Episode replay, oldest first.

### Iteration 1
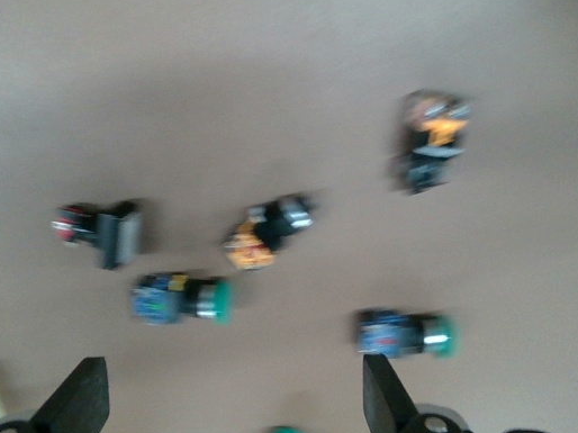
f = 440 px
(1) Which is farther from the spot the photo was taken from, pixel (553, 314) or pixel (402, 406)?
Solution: Pixel (553, 314) is the more distant one.

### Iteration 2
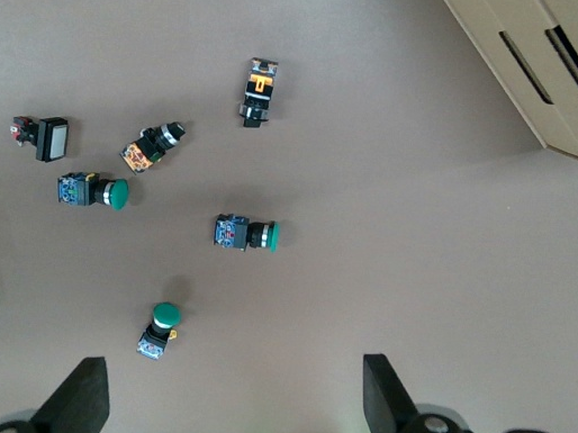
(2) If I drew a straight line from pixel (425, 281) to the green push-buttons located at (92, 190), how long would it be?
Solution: The distance is about 18 in.
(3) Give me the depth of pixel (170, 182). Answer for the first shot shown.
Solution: The depth is 14 in.
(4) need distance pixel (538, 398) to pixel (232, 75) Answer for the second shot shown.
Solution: ~25 in
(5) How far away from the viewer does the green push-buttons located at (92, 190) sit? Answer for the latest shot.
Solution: 21 in or so.
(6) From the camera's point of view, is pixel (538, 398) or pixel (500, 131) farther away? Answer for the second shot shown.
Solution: Pixel (538, 398), by depth.
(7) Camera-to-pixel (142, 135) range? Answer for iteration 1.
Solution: I'd estimate 13 in.
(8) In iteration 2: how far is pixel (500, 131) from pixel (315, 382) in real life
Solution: Somewhere around 17 in.
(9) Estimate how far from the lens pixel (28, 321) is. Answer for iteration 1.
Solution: Estimated at 15 in.
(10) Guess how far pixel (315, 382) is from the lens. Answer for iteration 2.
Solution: I'd say 26 in.
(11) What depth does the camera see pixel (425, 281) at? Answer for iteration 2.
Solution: Close to 23 in.
